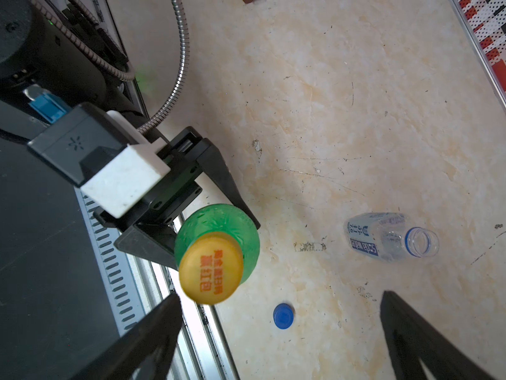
Question: Flicking between left and right images of a stereo camera here, which would appear to jump less: the yellow cap at (211, 265) or the blue cap at (283, 312)?
Answer: the blue cap

Question: In 'the blue cap at (283, 312) is ___ the camera than the yellow cap at (211, 265)', which phrase, farther from or closer to, would make the sentence wrong?
Answer: closer to

